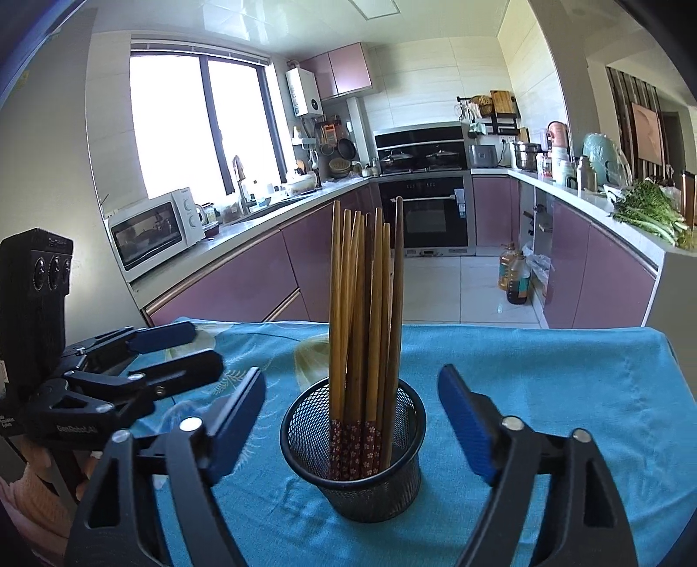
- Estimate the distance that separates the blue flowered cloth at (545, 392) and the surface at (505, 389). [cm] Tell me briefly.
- The blue flowered cloth at (545, 392) and the surface at (505, 389) are 4.6 centimeters apart.
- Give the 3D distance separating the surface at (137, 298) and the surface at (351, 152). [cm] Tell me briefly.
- From the surface at (137, 298) to the surface at (351, 152) it is 258.9 centimeters.
